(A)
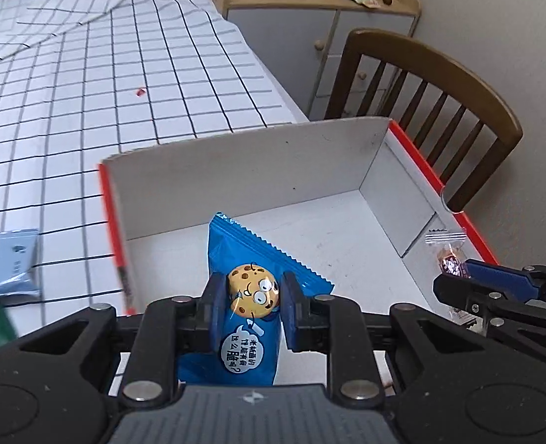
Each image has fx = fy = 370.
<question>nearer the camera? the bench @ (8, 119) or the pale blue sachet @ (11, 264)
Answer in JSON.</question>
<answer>{"answer": "pale blue sachet"}</answer>
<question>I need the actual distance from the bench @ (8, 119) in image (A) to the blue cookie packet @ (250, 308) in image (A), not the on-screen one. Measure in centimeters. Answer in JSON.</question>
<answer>{"answer_cm": 47.4}</answer>
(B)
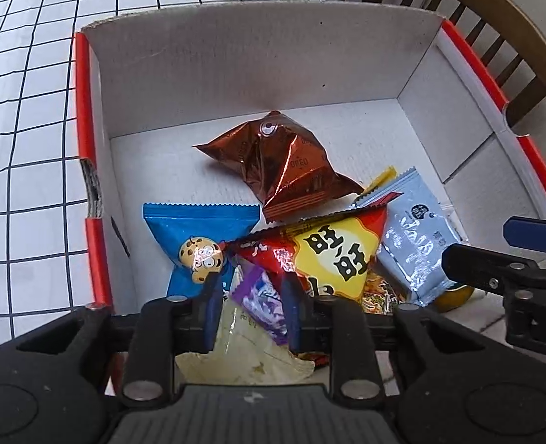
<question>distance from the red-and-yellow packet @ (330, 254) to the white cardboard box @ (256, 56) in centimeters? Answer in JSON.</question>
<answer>{"answer_cm": 14.9}</answer>
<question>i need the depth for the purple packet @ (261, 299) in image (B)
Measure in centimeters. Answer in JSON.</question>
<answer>{"answer_cm": 18.5}</answer>
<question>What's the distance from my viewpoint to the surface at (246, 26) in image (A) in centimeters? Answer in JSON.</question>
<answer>{"answer_cm": 72.3}</answer>
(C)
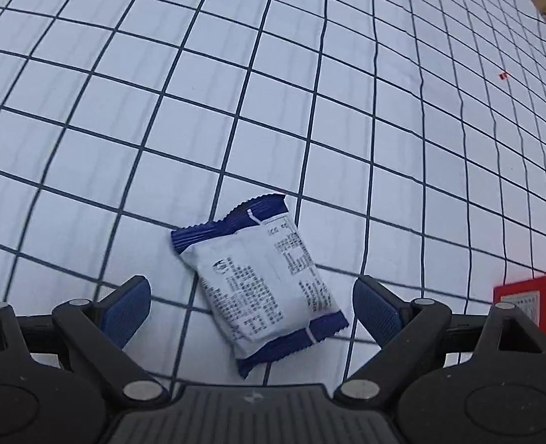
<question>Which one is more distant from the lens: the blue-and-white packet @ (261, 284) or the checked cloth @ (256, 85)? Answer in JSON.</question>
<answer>{"answer": "checked cloth"}</answer>
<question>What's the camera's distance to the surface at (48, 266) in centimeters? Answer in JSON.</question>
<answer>{"answer_cm": 16.4}</answer>
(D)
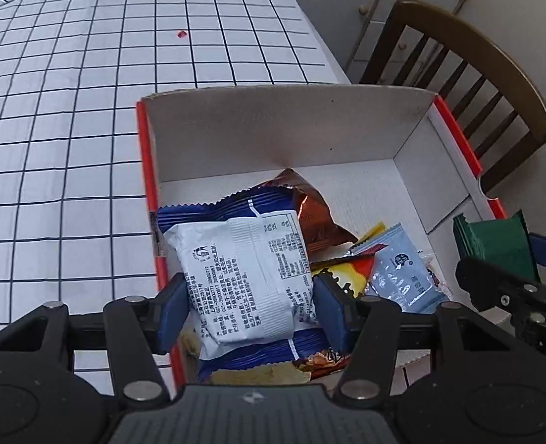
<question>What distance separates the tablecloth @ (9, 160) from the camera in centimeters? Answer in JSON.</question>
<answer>{"answer_cm": 31.0}</answer>
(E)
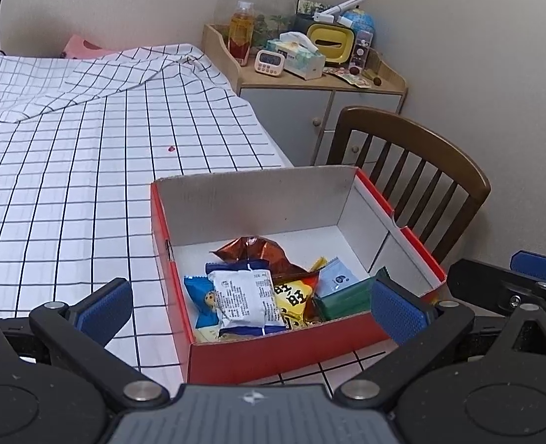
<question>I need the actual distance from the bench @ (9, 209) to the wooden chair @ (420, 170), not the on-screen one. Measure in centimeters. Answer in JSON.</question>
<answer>{"answer_cm": 94.9}</answer>
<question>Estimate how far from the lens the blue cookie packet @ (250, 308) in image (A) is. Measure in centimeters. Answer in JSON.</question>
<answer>{"answer_cm": 14.6}</answer>
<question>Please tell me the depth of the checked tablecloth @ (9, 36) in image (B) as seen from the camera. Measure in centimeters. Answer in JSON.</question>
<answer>{"answer_cm": 29.0}</answer>
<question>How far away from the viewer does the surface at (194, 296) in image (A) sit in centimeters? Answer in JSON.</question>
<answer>{"answer_cm": 32.5}</answer>
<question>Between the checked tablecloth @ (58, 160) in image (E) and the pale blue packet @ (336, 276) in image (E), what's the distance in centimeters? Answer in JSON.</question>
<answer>{"answer_cm": 49.7}</answer>
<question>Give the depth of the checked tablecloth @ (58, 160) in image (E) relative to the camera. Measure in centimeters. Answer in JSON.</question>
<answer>{"answer_cm": 56.3}</answer>
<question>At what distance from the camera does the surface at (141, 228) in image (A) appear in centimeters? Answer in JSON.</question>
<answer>{"answer_cm": 33.5}</answer>
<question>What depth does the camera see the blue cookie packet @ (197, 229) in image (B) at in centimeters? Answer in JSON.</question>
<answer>{"answer_cm": 20.9}</answer>
